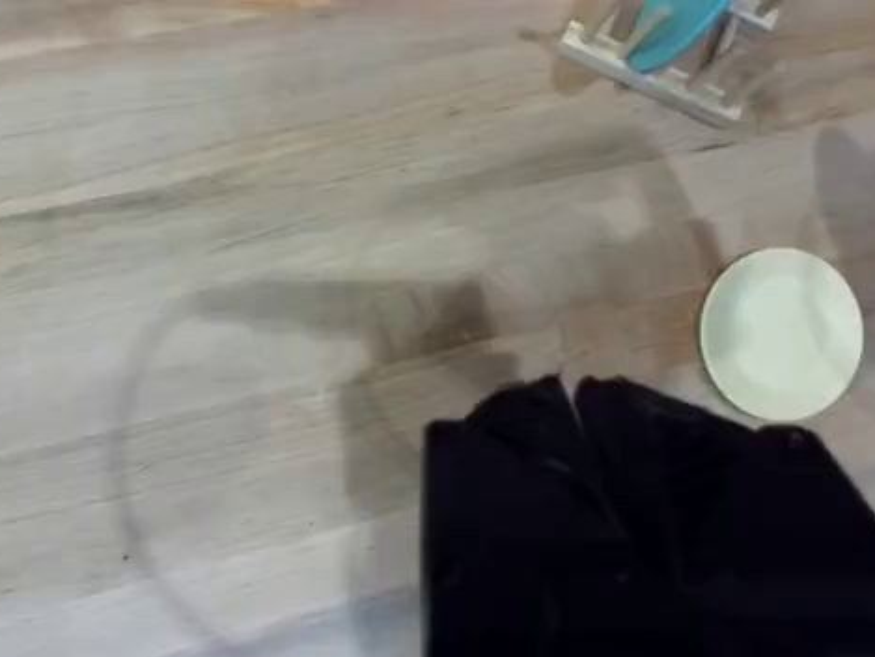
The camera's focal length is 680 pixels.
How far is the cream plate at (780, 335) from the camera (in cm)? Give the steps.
Physical span ≈ 11.6 cm
Edge pixels: (696, 335), (862, 335)
Span in the image = 862 - 696 = 166 px
Distance = focal length · physical span / span in the image = 680 · 11.6 / 166 = 47.5 cm
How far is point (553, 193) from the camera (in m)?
0.44
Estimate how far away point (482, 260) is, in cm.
43.5
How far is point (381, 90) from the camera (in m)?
0.43
